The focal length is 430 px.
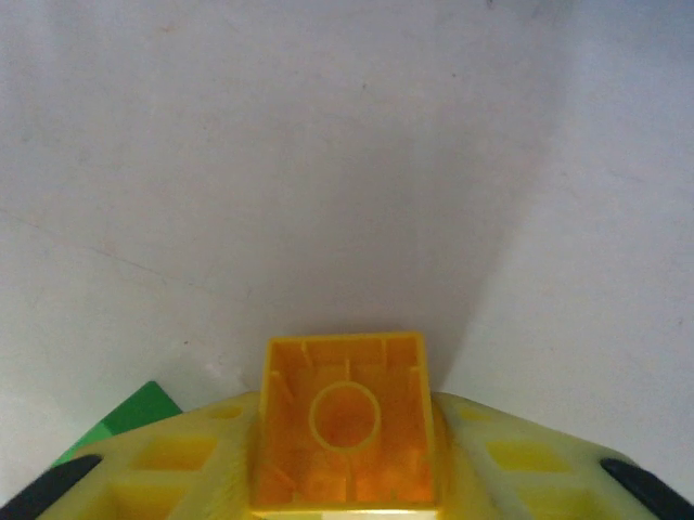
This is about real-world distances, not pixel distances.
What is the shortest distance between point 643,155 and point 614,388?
49 mm

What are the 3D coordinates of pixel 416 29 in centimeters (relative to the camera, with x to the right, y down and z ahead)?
(1.4, -4.5, 8.3)

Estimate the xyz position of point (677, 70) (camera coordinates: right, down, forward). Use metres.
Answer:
(0.062, -0.035, 0.078)

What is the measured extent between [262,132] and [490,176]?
0.048m

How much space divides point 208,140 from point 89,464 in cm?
6.4

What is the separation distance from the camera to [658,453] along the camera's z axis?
0.301ft

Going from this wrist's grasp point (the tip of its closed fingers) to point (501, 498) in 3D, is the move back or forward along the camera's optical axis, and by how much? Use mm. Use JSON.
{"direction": "back", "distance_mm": 39}

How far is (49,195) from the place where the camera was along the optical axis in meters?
0.099

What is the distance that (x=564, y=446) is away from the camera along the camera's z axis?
0.068 meters

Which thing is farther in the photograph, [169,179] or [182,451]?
[169,179]

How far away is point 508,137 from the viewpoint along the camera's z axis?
0.276 ft

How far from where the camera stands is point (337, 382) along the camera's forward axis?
0.082 metres

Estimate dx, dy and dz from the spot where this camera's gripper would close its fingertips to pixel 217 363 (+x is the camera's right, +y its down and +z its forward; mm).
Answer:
(-32, -9, 7)

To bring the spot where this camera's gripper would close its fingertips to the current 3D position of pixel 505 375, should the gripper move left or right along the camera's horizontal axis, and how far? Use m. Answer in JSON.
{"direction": "right", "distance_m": 0.034}

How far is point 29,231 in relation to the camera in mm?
101

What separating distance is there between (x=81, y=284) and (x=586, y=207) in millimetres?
114

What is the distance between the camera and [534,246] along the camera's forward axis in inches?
3.43

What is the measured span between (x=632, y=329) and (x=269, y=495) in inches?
3.13

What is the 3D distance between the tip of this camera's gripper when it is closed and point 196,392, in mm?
39

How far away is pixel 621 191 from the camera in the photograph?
0.083 metres

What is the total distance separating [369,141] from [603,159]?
0.151 ft

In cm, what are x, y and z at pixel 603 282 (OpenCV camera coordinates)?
(5.3, 0.5, 8.7)

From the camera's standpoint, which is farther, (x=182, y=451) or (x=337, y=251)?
(x=337, y=251)

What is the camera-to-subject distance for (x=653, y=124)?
8.0 centimetres
